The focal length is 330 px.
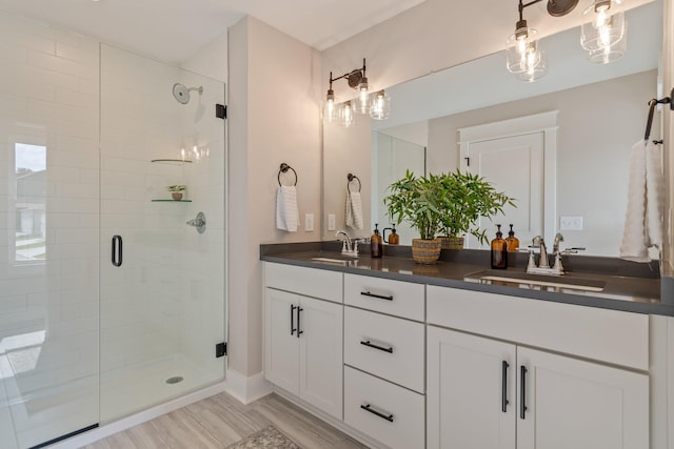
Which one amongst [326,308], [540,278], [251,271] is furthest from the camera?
[251,271]

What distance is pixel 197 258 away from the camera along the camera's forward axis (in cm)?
245

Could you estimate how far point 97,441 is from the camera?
172 centimetres

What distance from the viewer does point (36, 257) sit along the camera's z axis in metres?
1.94

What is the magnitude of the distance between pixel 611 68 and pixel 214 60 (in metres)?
2.36

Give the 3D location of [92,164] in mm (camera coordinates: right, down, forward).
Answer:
(-1490, -365, 2023)

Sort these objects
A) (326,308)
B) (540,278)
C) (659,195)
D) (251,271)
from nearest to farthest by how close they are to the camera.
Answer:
(659,195) → (540,278) → (326,308) → (251,271)

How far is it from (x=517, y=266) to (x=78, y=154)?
2.58m

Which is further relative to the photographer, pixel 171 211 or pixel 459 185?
pixel 171 211

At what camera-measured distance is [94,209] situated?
201cm

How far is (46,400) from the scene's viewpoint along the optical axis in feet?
6.09

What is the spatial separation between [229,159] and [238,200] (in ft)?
1.00

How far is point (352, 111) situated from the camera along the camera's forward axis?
2.42 m

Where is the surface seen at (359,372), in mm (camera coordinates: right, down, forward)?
(109, 714, 1600)

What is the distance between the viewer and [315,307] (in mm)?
1816

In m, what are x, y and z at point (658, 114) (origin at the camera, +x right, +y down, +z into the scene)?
(1.26, -0.43, 1.30)

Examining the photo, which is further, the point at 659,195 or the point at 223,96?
the point at 223,96

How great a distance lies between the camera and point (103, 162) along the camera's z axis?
203 centimetres

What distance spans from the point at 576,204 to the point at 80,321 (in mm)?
2804

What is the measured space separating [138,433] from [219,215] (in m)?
1.33

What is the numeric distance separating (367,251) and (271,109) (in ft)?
3.88

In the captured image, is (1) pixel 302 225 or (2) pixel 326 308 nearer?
(2) pixel 326 308

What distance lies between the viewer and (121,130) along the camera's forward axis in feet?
6.90
